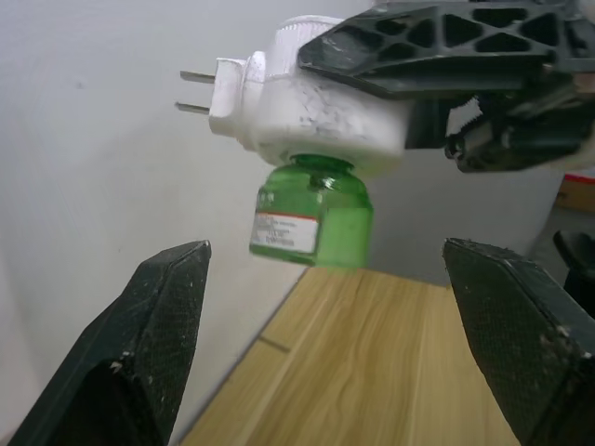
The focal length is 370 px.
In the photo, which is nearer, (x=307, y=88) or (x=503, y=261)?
(x=503, y=261)

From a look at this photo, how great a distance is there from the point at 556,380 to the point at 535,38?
8.6 cm

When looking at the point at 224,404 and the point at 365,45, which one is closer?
the point at 365,45

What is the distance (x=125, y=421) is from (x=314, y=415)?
386 millimetres

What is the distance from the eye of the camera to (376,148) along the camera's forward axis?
0.11 m

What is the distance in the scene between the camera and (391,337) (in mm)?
514

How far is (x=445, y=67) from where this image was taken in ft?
0.31

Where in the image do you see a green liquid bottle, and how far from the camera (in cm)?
(312, 218), 10.9 cm

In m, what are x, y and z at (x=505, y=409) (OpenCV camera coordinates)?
(0.042, 0.038, 0.073)

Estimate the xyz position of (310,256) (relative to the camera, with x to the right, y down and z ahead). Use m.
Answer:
(0.004, 0.010, 0.109)

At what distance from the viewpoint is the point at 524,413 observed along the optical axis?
0.07 m

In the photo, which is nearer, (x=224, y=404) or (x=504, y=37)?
(x=504, y=37)

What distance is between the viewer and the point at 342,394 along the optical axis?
1.401ft

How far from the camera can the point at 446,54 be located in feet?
0.30

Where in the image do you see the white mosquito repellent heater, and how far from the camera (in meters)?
[316,102], 0.103 meters

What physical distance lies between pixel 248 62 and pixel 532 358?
10.6 cm

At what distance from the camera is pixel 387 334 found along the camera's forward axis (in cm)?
51.9

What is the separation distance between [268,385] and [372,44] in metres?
0.42

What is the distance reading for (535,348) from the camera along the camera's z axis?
65 millimetres
